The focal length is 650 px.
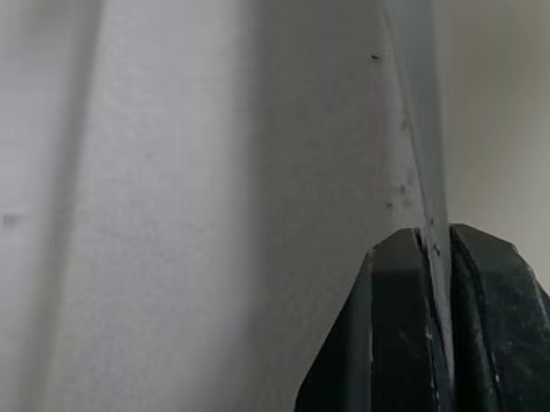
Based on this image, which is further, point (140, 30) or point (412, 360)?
point (140, 30)

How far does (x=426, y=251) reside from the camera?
0.259 feet

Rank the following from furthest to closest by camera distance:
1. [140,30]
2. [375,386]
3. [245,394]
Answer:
[140,30] → [245,394] → [375,386]

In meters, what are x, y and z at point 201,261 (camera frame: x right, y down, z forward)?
(-0.011, 0.009, 0.105)

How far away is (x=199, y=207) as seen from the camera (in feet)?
0.357

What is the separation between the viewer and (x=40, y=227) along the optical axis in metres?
0.114

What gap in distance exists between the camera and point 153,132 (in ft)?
0.381

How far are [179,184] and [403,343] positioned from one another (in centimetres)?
5.7

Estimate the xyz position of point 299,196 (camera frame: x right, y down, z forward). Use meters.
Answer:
(0.004, -0.002, 0.109)

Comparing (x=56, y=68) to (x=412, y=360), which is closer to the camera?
(x=412, y=360)

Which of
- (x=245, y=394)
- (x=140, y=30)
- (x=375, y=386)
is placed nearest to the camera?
(x=375, y=386)

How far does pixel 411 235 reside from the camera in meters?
0.083

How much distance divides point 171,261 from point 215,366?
1.9 centimetres

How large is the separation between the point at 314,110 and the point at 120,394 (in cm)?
5.6

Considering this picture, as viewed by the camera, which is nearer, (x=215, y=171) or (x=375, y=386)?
(x=375, y=386)

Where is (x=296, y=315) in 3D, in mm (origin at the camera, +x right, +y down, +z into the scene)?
(3, 17, 99)

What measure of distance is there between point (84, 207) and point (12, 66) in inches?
1.46

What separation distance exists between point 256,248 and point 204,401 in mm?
25

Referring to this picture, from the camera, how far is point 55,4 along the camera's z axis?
5.29 inches

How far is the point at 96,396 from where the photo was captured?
0.316ft

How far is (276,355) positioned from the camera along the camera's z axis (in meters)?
0.096

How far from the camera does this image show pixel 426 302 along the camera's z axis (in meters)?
0.070
